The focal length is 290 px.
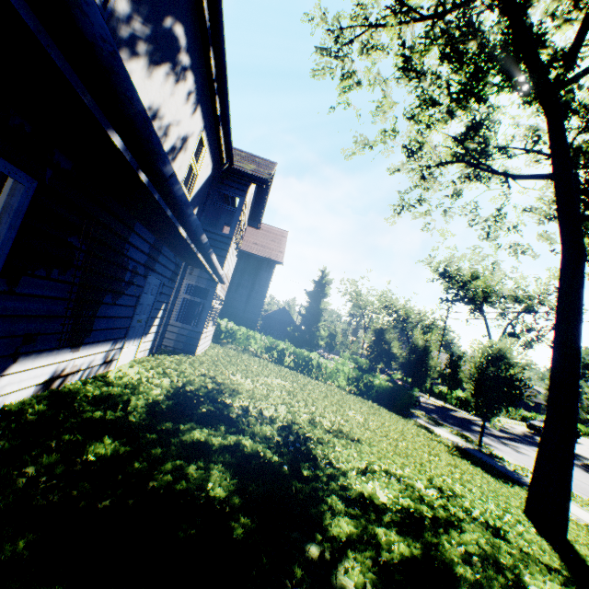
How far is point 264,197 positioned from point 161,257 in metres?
8.03

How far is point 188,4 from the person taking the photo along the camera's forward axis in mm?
4828

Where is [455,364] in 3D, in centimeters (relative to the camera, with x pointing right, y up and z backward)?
(1905, -835, -3494)

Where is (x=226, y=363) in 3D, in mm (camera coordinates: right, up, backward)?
(-2577, -2647, -11219)

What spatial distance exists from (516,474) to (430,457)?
688cm

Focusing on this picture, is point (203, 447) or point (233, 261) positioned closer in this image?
point (203, 447)

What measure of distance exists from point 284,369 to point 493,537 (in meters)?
13.0

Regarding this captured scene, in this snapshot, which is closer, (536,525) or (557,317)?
(536,525)

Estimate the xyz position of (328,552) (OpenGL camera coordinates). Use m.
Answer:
(0.34, -2.63, -3.01)

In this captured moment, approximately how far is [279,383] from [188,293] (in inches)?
196

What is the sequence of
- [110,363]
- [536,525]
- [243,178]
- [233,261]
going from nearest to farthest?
[110,363]
[536,525]
[243,178]
[233,261]

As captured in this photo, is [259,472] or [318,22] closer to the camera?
[259,472]

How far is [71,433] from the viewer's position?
11.0 ft

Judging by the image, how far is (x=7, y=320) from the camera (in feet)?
10.3

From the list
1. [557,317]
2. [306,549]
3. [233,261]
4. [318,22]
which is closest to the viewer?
[306,549]

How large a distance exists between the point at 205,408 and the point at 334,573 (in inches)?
145

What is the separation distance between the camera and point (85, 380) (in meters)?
5.04

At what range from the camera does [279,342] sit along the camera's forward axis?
19547mm

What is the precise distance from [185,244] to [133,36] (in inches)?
107

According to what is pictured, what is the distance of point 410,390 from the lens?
20.0m

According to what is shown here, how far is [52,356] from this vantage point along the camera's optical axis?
4102mm

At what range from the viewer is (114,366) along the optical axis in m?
6.40

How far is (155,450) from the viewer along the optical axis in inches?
138
